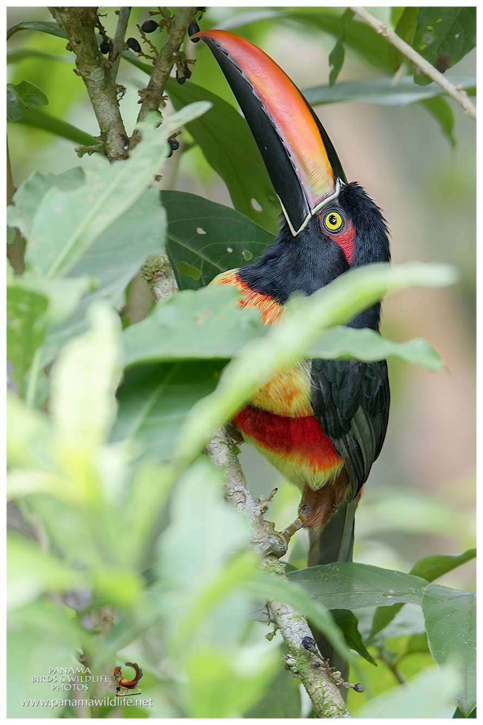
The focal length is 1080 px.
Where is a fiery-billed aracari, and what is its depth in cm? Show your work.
Location: (307, 259)
Edge pixels: (267, 56), (340, 560)
Size in pixels = sqrt((340 - 267)^2 + (560 - 56)^2) = 509 px
Real size: about 33.3 cm
Depth = focal length * real size / size in pixels = 1080 * 33.3 / 509 = 70.7 cm
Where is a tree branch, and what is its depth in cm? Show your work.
Location: (280, 612)
Edge pixels: (217, 433), (330, 716)
Size in pixels = sqrt((330 - 217)^2 + (716 - 433)^2) = 305 px
Real size: about 15.5 cm
Depth = focal length * real size / size in pixels = 1080 * 15.5 / 305 = 54.9 cm
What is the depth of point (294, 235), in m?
0.715
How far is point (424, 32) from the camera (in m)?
0.633
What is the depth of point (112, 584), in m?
0.354
